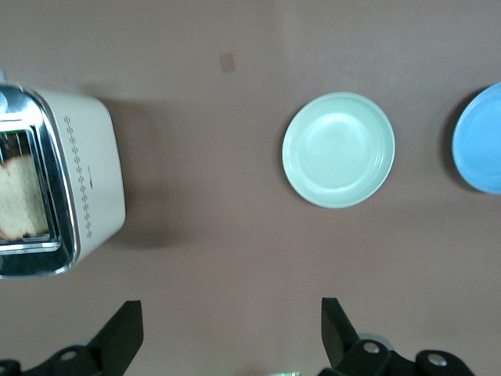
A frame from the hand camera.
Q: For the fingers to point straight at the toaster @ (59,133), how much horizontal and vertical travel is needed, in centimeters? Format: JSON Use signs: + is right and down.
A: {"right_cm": -23.2, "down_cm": -11.5}
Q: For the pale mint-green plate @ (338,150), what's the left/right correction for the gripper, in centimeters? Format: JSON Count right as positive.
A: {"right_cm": 16.5}
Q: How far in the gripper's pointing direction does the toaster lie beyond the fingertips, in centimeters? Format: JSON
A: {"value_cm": 22.4}
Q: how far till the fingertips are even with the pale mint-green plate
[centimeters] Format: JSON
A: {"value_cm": 39.9}
